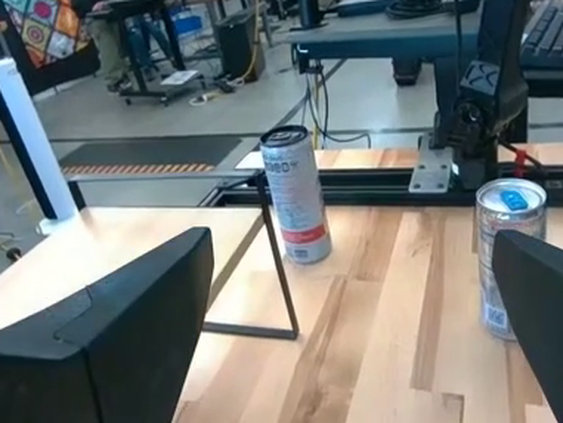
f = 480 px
Which side edge, right or left, would the slim canned beverage at (510,197) leave the frame through if it took the longest horizontal path out? -> left
Counting objects from the left edge of the photo, would the slim canned beverage at (510,197) be counted before the can at (291,169)? -> no
